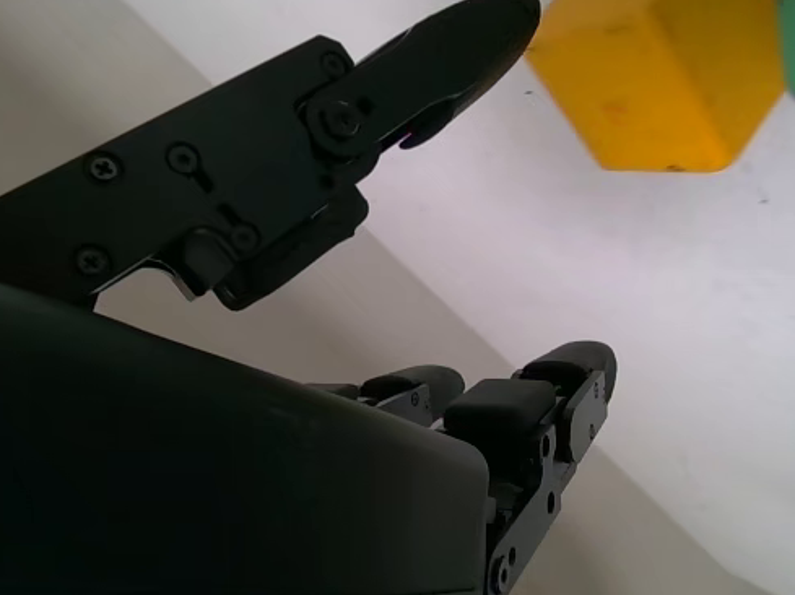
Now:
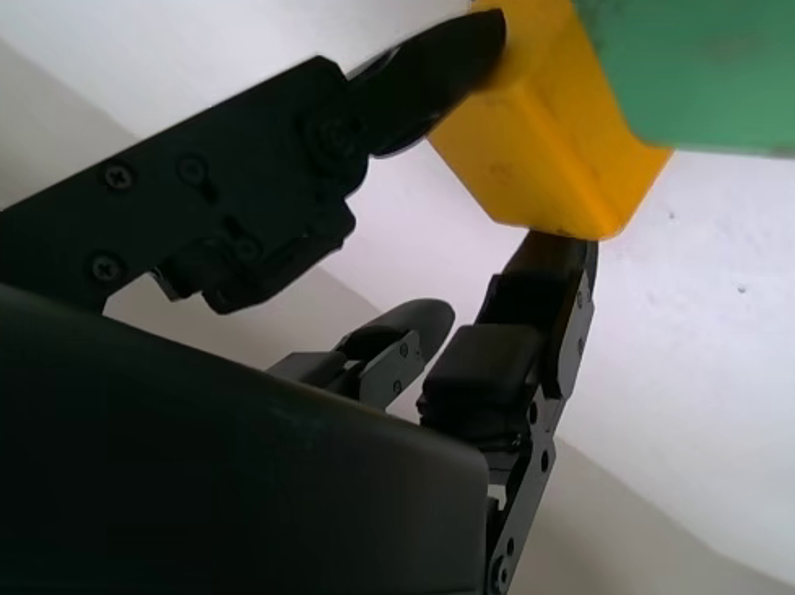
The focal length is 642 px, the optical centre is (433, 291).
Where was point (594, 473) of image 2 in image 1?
[608, 469]
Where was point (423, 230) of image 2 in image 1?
[492, 199]
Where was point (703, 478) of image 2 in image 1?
[724, 482]
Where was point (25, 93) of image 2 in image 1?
[107, 26]
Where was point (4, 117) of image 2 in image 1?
[83, 48]
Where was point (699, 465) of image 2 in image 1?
[724, 468]
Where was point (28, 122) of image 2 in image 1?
[106, 55]
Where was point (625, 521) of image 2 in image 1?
[632, 519]
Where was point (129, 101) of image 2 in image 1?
[212, 44]
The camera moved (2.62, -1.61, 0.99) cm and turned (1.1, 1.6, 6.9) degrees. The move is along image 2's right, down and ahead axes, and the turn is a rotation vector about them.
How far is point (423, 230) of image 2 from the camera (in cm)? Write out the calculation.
In image 1: (492, 199)
Lens distortion: small
With the camera's turn undone = (492, 199) rotated by (-1.1, -1.6, -6.9) degrees = (463, 206)
Disparity in x = 463 - 423 = 40 px
Pixels from centre = 463 - 433 = 30 px
Depth = (focal length × move right - pixels from centre × move ahead) / disparity = (642 × 2.62 - 30 × 0.99) / 40 = (1682.04 - 29.7) / 40 = 1652.34 / 40 = 41.3 cm
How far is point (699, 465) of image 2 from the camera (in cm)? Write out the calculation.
In image 1: (724, 468)
Lens distortion: small
With the camera's turn undone = (724, 468) rotated by (-1.1, -1.6, -6.9) degrees = (724, 444)
Disparity in x = 724 - 699 = 25 px
Pixels from centre = 724 - 433 = 291 px
Depth = (focal length × move right - pixels from centre × move ahead) / disparity = (642 × 2.62 - 291 × 0.99) / 25 = (1682.04 - 288.09) / 25 = 1393.95 / 25 = 55.8 cm
